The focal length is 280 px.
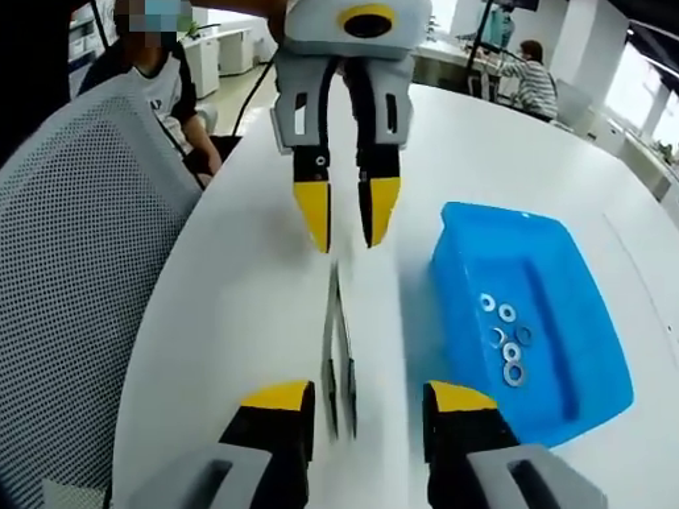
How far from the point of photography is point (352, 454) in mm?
124

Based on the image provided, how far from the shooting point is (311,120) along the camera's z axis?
151mm

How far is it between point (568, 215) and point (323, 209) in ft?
1.13

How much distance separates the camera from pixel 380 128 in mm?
160

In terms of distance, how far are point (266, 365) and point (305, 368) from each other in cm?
2.4

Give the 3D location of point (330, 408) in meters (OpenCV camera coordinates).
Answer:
(-0.007, 0.087, 0.142)

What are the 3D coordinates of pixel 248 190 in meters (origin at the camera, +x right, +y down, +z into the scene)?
(-0.093, -0.064, 0.265)

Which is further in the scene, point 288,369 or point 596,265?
point 596,265

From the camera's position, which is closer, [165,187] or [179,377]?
[179,377]

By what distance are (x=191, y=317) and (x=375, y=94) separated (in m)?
0.19

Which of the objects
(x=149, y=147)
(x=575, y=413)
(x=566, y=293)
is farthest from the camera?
(x=149, y=147)

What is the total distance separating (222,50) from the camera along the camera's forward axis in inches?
109.78

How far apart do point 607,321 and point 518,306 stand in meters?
0.08

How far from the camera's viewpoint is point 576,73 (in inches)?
78.32

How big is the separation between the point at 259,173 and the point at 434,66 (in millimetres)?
2791

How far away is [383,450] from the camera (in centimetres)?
12.6

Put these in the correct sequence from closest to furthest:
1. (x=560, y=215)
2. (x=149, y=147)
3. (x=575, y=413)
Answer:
(x=575, y=413), (x=149, y=147), (x=560, y=215)

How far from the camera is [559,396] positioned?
5.30 inches

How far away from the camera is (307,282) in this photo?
0.20m

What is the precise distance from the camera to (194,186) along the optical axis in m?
0.26

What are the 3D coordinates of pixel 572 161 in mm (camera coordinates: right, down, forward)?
(508, -213, 429)

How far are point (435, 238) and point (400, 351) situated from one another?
11.3cm

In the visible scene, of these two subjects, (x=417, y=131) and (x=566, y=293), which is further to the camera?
(x=417, y=131)
